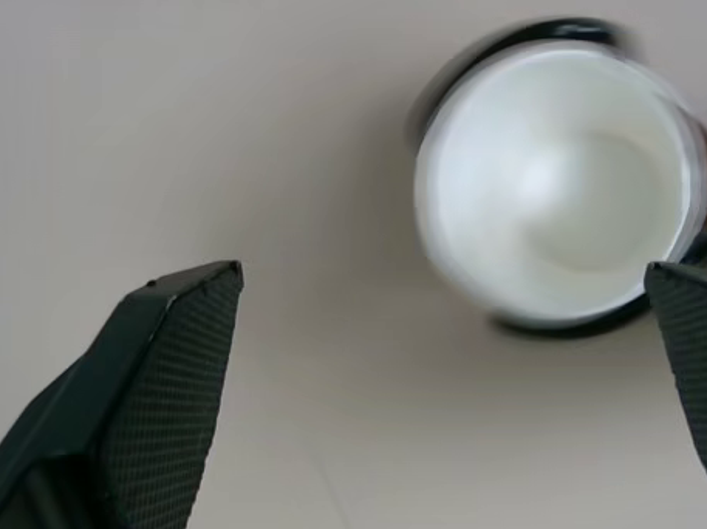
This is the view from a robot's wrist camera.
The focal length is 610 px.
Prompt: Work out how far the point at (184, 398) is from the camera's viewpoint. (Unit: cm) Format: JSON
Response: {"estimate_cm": 7.9}

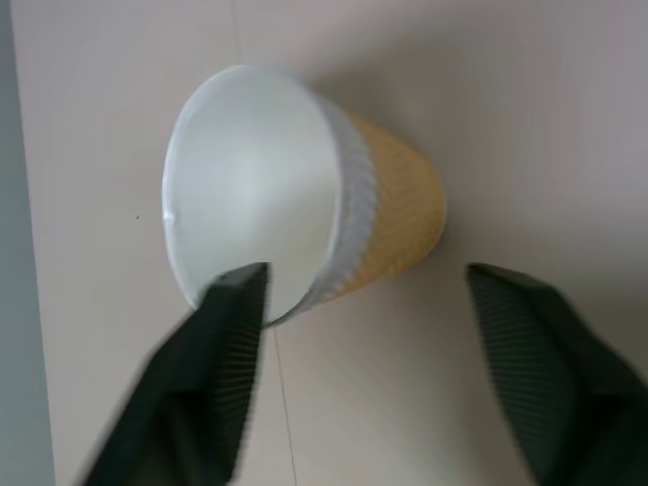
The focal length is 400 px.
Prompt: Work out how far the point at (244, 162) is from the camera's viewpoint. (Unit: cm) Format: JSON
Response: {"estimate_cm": 14.0}

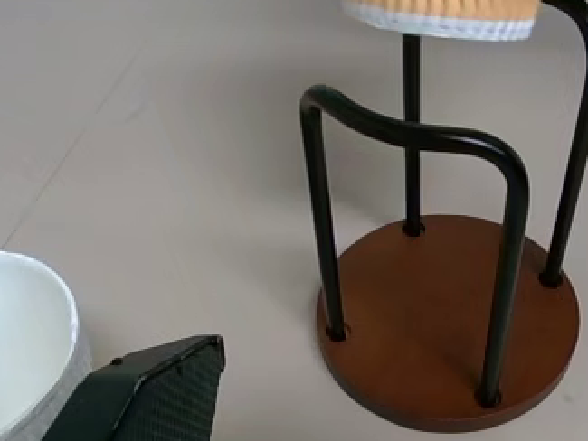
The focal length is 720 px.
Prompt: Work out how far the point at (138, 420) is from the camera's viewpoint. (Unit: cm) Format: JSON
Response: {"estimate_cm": 7.4}

